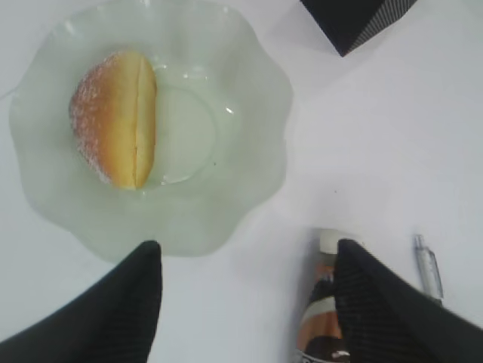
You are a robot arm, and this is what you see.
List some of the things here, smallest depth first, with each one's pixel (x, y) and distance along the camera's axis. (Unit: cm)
1. bread bun: [112, 108], 28.4 cm
2. brown bottle: [319, 339], 28.4 cm
3. black box: [348, 24], 30.5 cm
4. silver pen: [432, 286], 33.1 cm
5. pale green scalloped bowl: [224, 104], 34.4 cm

